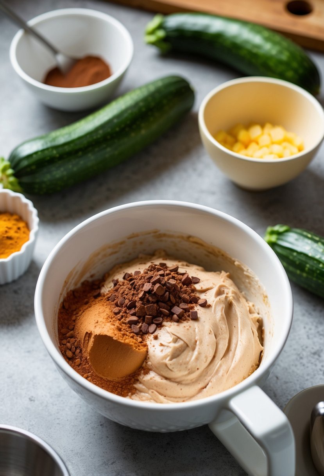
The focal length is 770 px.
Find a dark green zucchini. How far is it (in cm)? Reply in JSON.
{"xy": [235, 45], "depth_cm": 74.7}
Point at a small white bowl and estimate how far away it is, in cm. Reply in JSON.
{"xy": [75, 44], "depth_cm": 77.3}
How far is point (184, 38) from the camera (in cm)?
77.5
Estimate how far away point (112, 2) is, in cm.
84.6
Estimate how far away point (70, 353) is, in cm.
50.2
